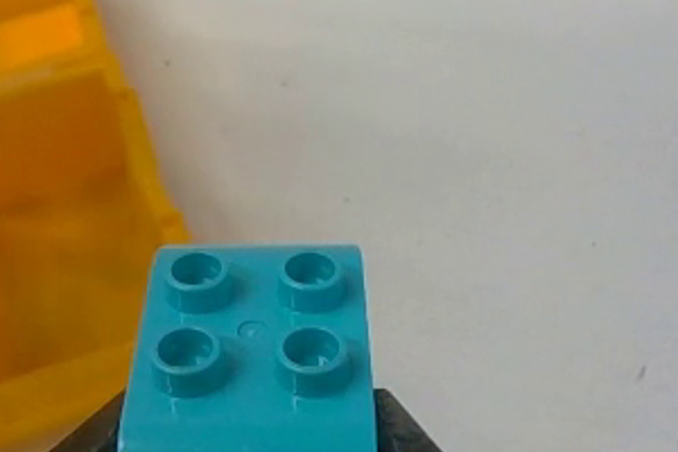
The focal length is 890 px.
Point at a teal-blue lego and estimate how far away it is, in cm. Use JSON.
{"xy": [245, 437], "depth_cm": 10.7}
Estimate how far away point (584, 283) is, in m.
0.466
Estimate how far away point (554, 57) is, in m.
0.554
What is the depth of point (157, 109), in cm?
55.7
